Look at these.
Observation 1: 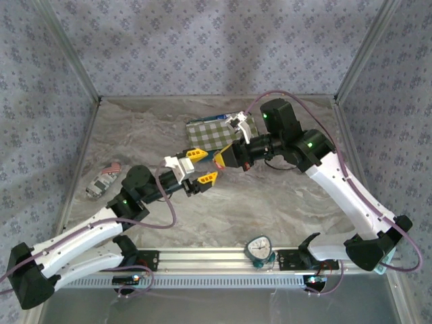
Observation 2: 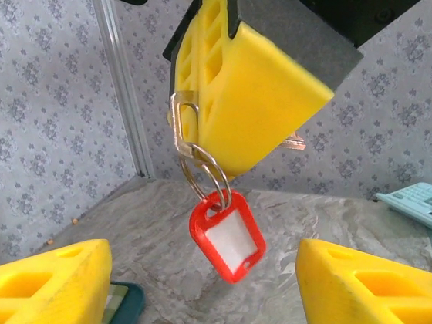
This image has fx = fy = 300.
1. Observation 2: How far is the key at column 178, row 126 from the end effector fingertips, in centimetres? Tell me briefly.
I estimate 4.1 centimetres.
